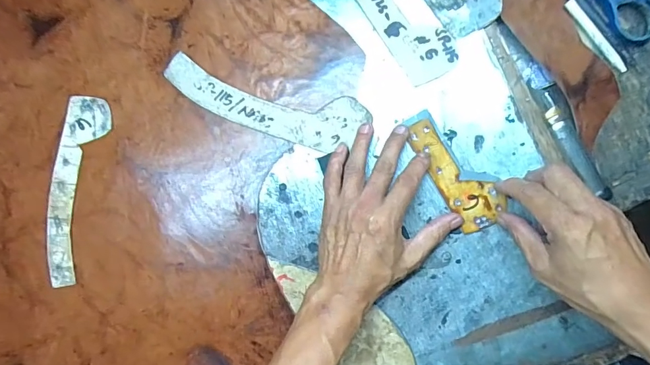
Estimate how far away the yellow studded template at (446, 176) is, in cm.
38.7
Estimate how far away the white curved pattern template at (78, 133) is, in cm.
42.1
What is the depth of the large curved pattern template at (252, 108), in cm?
40.3
